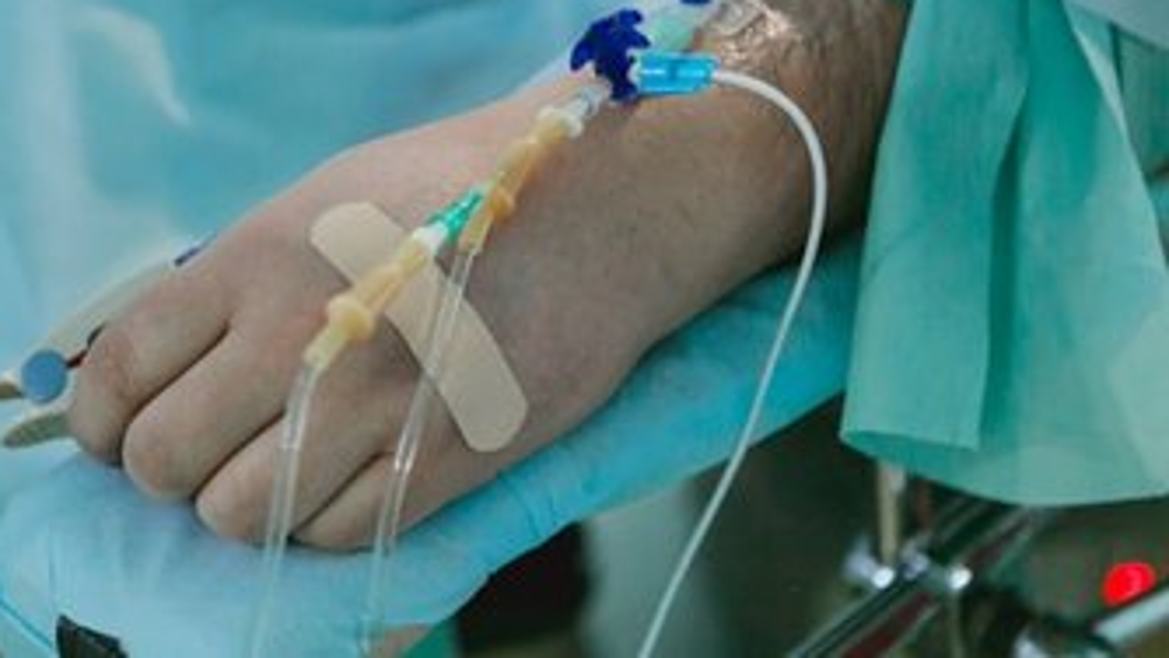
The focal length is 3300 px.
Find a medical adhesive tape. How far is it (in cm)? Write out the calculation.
Position in the image: (411, 316)
Endpoints: (334, 208), (516, 432)
Size in the image = √((516 − 334)² + (432 − 208)²) = 289 px
Actual size ≈ 6.8 cm
Distance = focal length × actual size / size in the image = 3300 × 6.8 / 289 = 77.6 cm
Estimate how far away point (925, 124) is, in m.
0.84
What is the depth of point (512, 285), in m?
0.79
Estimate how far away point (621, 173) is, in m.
0.82
